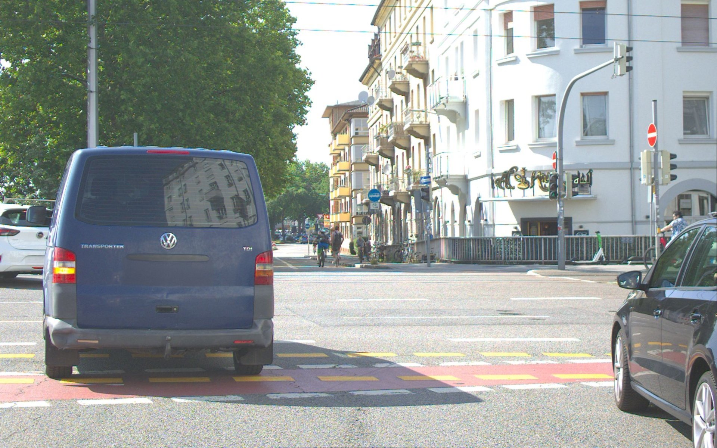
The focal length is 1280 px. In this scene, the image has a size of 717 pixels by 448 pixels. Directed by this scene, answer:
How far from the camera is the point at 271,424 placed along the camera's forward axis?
862 centimetres

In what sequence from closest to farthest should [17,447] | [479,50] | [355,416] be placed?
[17,447], [355,416], [479,50]

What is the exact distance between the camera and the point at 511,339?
14844 millimetres

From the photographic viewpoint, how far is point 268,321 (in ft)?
33.0

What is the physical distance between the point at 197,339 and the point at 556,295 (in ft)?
42.8

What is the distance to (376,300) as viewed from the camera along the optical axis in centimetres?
2032

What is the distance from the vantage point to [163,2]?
44267 millimetres

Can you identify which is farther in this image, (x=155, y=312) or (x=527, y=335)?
(x=527, y=335)

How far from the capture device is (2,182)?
4704cm

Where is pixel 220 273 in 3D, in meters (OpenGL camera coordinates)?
(-1.05, -0.41, -9.93)

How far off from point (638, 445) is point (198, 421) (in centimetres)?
294

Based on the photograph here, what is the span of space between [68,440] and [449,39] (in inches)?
2344

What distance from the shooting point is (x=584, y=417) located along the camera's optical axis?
904 centimetres

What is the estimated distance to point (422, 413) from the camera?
362 inches

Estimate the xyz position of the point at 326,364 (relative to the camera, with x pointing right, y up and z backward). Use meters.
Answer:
(-0.27, -1.36, -12.03)

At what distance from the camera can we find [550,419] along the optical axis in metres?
8.99

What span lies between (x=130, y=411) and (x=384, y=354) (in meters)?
4.33

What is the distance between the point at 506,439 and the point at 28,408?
11.1 feet

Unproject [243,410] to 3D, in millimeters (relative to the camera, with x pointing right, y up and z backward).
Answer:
(-813, -1371, -9223)

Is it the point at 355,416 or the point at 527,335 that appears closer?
the point at 355,416

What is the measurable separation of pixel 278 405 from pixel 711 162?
40.8m

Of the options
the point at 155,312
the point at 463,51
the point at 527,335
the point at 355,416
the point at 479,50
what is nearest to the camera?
the point at 355,416
